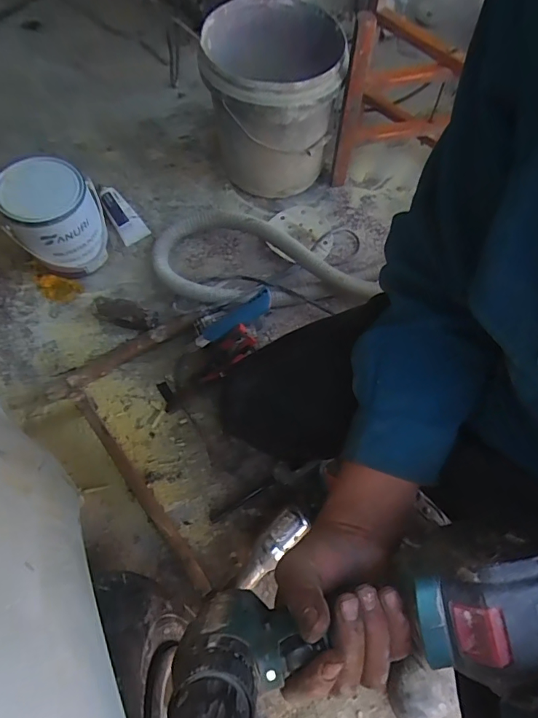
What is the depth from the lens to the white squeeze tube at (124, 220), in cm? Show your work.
Edge pixels: (102, 186), (138, 243)
True span parallel to the image plane ~ 13.9 cm
Apparent span = sqrt((138 - 102)**2 + (243 - 186)**2) = 67 px
Focal length ~ 450 px
Depth = focal length * true span / apparent span = 450 * 13.9 / 67 = 93.4 cm
